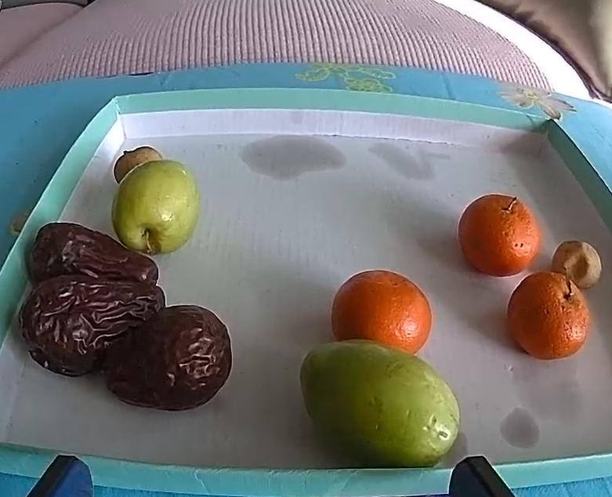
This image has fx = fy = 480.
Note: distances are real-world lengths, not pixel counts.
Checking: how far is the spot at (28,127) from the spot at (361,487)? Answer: ~13.5in
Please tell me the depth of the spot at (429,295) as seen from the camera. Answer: ~8.1in
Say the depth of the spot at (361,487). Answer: ~5.0in
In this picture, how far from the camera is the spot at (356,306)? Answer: ~6.5in
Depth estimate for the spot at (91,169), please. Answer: ~9.9in
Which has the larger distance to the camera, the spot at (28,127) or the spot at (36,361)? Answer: the spot at (28,127)
